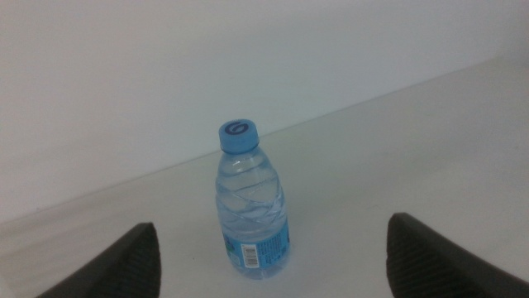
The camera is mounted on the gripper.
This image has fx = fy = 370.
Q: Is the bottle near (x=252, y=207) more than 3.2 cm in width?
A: Yes.
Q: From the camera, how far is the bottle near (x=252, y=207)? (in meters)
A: 0.319 m.
